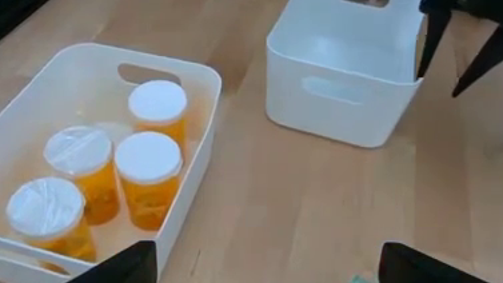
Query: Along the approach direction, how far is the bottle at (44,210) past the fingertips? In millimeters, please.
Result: The bottle at (44,210): 144 mm.
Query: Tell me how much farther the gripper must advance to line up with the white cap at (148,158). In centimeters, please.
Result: Close to 18.8 cm.
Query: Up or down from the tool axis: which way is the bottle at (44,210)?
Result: In gripper coordinates, pointing straight at the bottle at (44,210) requires the gripper to move down.
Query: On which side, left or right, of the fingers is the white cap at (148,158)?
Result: I'd say left.
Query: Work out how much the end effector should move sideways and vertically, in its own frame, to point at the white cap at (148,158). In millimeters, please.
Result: Move the gripper 65 mm left and 22 mm down.
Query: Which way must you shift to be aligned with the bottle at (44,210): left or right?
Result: I'd say left.
